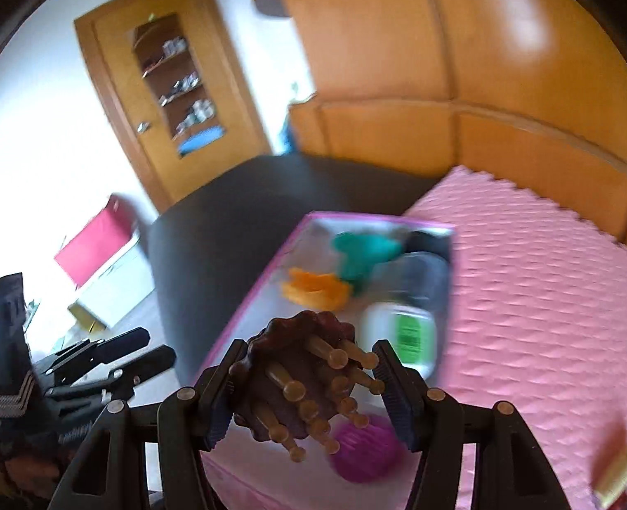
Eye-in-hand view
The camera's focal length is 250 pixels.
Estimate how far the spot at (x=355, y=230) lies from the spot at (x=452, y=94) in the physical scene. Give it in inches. around 12.8 in
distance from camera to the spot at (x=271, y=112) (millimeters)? around 1635 mm
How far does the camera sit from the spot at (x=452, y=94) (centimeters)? around 33.5 cm
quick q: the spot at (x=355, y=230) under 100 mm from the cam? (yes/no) no
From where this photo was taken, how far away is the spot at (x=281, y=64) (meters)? around 1.214 m
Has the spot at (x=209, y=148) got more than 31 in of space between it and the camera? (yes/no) yes
